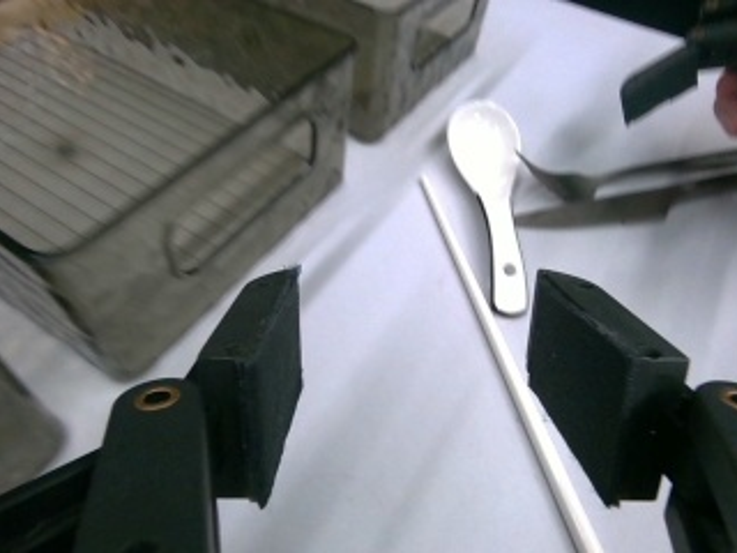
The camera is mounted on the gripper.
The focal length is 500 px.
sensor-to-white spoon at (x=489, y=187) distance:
0.265 m.
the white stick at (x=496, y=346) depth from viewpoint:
0.216 m.
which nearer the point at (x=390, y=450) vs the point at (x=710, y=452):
The point at (x=710, y=452).
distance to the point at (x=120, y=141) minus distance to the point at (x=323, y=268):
0.039 m.
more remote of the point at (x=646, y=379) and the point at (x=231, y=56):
The point at (x=231, y=56).
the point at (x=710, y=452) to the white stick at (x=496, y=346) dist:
0.157 m.
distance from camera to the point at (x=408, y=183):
0.275 m.
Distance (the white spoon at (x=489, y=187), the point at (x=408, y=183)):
0.044 m.
